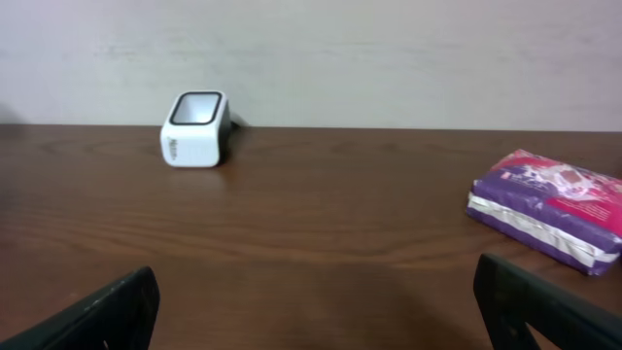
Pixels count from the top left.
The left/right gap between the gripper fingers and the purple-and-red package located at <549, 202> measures 239 millimeters to the right.
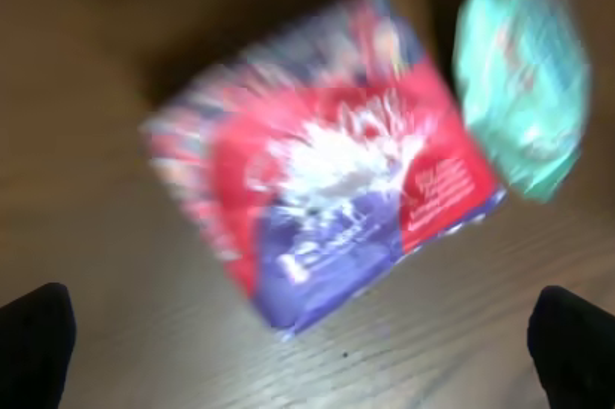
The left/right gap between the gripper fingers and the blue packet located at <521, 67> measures 122 millimeters to the right.
